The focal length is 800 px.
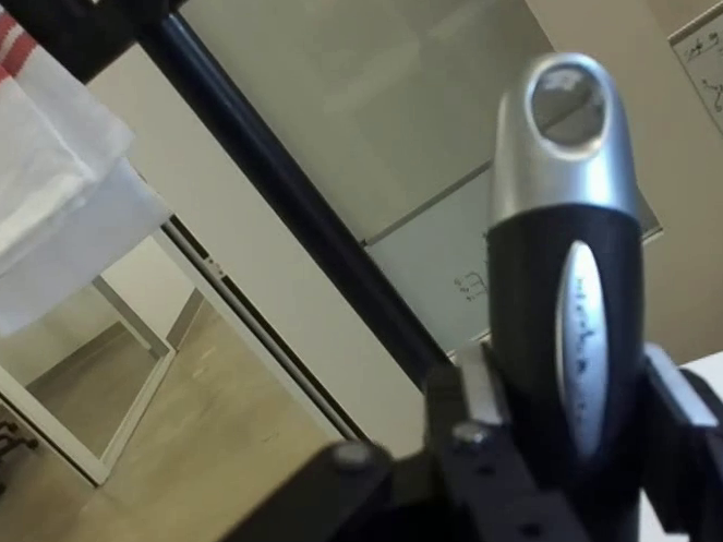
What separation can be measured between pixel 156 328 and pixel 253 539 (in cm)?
424.0

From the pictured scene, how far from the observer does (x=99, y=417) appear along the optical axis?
4.129m

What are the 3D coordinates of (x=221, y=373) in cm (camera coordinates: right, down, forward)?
(-63.5, 47.1, 368.8)

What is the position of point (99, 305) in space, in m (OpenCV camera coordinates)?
(-1.390, 0.190, 4.357)

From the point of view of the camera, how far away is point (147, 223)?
54.9 cm

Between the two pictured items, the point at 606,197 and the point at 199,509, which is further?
the point at 199,509

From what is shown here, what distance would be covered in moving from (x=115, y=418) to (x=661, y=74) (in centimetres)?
330.6

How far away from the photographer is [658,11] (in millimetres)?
1578

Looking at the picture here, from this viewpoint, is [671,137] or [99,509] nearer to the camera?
[671,137]

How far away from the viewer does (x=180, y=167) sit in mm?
1625

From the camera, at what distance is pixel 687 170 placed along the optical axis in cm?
152.5

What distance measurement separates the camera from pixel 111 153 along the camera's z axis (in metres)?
0.452

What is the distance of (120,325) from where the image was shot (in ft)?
14.520

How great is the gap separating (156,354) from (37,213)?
3971 millimetres

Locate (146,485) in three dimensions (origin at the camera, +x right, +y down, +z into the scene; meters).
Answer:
(-0.844, 0.849, 3.177)

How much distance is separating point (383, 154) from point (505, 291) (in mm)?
1581

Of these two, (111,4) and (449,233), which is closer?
(111,4)

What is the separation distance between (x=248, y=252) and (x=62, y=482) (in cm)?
278.4

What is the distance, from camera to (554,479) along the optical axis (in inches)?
5.52

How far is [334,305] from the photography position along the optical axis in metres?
1.741

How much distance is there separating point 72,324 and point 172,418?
1.096m

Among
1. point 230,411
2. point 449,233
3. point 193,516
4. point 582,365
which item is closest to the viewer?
point 582,365

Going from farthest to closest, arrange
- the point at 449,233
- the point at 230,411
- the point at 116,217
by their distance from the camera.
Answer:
the point at 230,411 → the point at 449,233 → the point at 116,217
